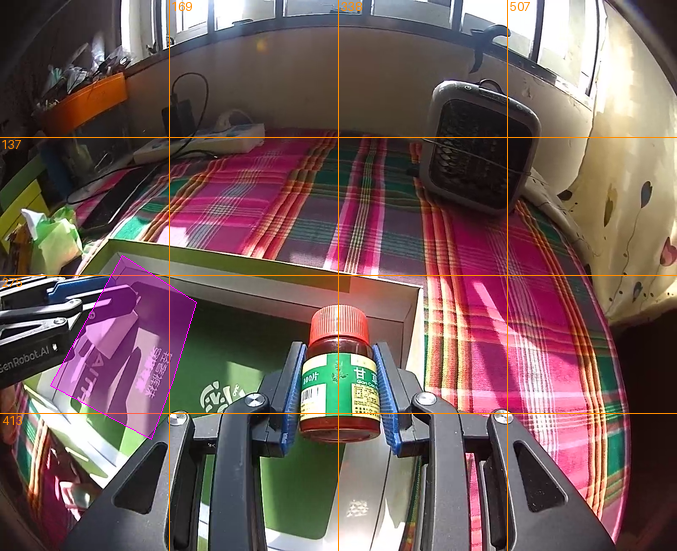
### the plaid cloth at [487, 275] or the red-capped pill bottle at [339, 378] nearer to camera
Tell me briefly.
Closer: the red-capped pill bottle

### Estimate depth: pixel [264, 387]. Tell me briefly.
Looks like 3.5 inches.

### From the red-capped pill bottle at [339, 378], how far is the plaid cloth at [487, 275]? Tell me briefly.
It's about 6.2 inches.

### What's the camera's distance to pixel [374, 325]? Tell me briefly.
Depth: 5.9 inches.

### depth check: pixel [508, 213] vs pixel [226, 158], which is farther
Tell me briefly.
Pixel [226, 158] is more distant.

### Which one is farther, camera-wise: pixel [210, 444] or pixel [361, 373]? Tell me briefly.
The more distant is pixel [361, 373].

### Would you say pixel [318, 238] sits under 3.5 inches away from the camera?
nope

